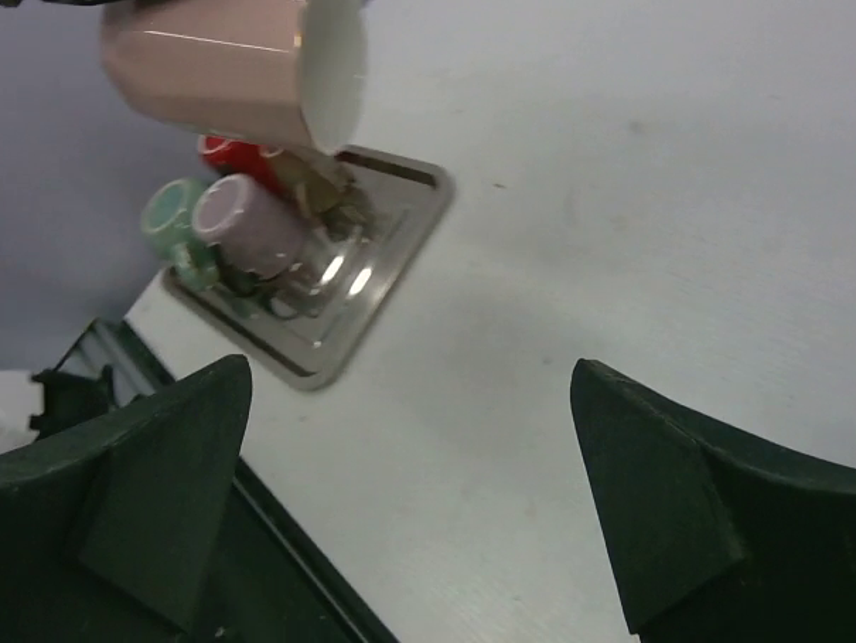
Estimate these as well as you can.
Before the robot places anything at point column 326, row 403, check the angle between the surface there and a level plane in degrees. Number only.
0
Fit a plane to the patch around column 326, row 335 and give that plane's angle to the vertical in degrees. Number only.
90
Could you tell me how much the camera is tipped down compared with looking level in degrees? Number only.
52
